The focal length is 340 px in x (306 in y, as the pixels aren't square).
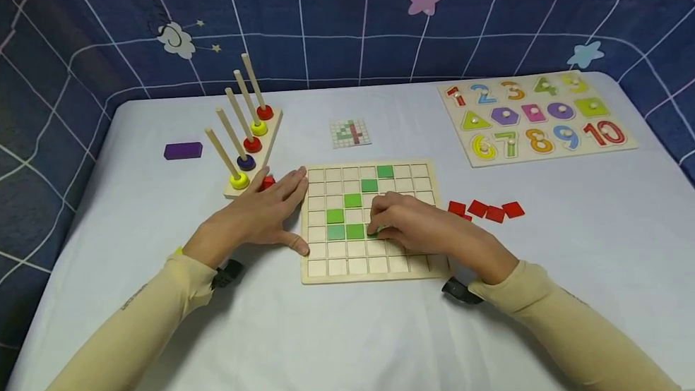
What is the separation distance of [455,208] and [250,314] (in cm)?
34.9

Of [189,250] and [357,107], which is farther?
[357,107]

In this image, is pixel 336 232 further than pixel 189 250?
Yes

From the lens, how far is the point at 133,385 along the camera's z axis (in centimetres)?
35.7

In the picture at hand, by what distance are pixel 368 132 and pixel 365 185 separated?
0.433ft

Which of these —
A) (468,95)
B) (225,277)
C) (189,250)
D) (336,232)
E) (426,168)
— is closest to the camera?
(189,250)

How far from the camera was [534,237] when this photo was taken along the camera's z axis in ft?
1.689

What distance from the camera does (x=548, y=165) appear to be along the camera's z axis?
58.1 cm

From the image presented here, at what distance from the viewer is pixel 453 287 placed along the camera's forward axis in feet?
1.443

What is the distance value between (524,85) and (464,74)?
0.118 meters

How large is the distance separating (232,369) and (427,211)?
0.329 metres

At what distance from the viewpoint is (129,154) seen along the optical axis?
2.001 ft

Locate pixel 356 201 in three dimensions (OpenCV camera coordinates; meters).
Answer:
(0.015, 0.011, 0.551)

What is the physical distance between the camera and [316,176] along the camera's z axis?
0.581m

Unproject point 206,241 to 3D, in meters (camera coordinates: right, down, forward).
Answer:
(-0.168, 0.060, 0.404)

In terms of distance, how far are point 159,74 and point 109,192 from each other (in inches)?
10.80

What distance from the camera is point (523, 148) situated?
59.7cm

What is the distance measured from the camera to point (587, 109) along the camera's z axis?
0.640 meters

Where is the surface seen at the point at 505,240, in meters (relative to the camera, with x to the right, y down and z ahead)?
(0.236, 0.074, 0.514)

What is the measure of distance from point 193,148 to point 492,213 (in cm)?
52.5

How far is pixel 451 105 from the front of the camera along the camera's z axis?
657 mm

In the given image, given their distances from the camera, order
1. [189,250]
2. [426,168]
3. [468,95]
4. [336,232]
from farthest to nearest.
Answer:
[468,95] → [426,168] → [336,232] → [189,250]

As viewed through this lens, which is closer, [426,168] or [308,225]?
[308,225]
